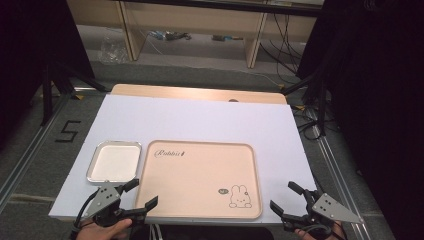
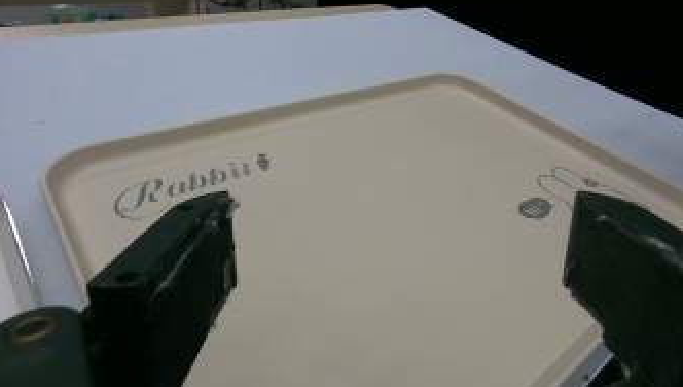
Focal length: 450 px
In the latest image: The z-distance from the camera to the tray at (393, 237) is 267mm.
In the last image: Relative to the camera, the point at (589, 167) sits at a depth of 362mm.
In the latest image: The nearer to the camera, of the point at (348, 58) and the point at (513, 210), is the point at (513, 210).
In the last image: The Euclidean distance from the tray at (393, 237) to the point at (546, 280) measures 92mm.
